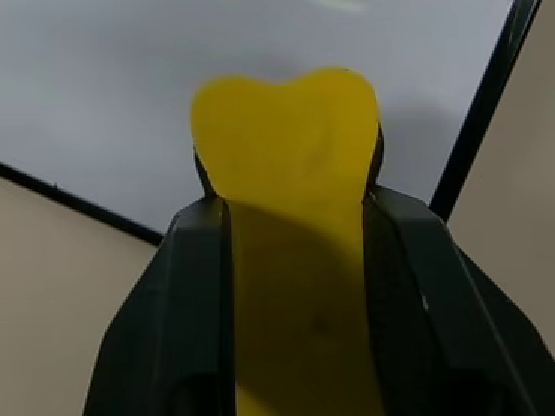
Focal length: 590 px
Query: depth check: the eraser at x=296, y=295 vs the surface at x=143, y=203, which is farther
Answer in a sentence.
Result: Ranking the eraser at x=296, y=295 and the surface at x=143, y=203 by depth, the farther comes out as the surface at x=143, y=203.
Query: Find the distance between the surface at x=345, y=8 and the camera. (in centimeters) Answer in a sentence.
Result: The camera's distance to the surface at x=345, y=8 comes out to 14.3 cm.
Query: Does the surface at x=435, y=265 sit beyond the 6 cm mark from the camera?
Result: Yes.
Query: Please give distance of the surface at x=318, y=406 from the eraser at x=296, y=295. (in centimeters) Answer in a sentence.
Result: The straight-line distance between the surface at x=318, y=406 and the eraser at x=296, y=295 is 1.7 cm.
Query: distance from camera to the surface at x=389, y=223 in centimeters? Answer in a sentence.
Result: The surface at x=389, y=223 has a depth from the camera of 8.3 cm.
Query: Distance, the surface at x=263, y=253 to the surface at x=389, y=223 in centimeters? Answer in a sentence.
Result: The distance of the surface at x=263, y=253 from the surface at x=389, y=223 is about 2.0 cm.
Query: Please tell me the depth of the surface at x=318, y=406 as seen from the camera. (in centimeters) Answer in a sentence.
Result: From where the picture was taken, the surface at x=318, y=406 is about 9.3 cm away.
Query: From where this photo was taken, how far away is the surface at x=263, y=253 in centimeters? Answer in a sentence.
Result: The surface at x=263, y=253 is at a depth of 9.3 cm.
